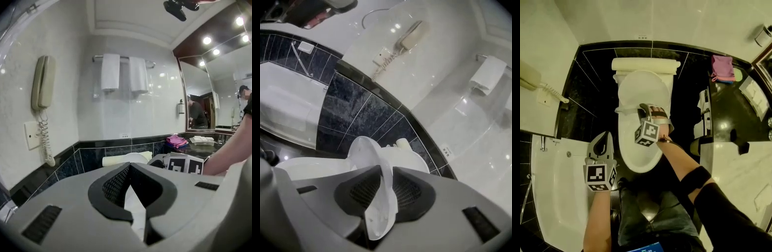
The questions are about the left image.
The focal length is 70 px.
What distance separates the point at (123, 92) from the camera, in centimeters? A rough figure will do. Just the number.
62
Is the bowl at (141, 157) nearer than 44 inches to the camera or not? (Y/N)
Y
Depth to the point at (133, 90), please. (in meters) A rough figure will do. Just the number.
0.55
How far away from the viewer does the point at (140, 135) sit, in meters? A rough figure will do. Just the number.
0.68
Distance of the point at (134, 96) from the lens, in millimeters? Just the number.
639
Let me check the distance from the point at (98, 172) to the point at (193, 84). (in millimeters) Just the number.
1290
